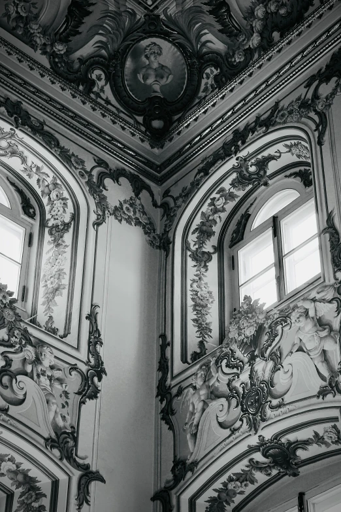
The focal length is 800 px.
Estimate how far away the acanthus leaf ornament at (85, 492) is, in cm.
568.0
